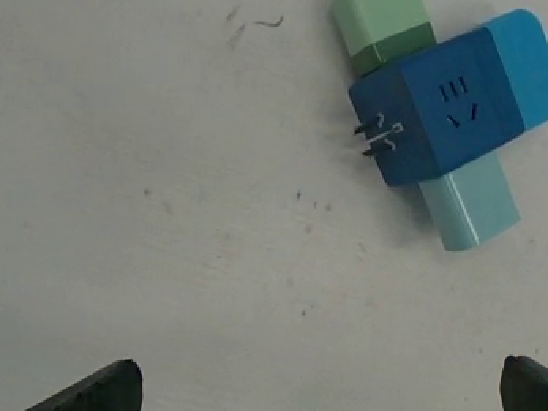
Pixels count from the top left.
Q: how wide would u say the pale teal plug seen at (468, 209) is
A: approximately 0.043m
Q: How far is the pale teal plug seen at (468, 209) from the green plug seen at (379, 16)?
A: approximately 0.106m
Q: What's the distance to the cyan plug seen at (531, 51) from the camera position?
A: approximately 0.347m
